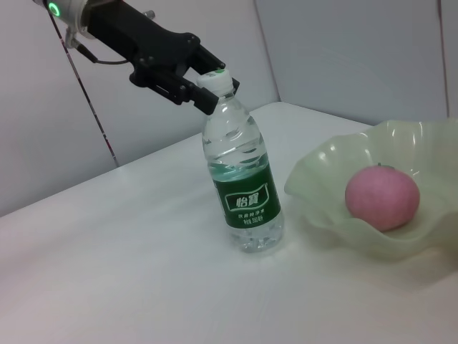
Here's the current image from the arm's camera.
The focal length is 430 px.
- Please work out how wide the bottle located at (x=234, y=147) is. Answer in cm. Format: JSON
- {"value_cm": 5.8}
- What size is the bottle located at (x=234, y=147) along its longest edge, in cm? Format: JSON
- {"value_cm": 18.4}
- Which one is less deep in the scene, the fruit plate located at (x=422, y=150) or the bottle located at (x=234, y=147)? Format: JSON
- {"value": "bottle"}
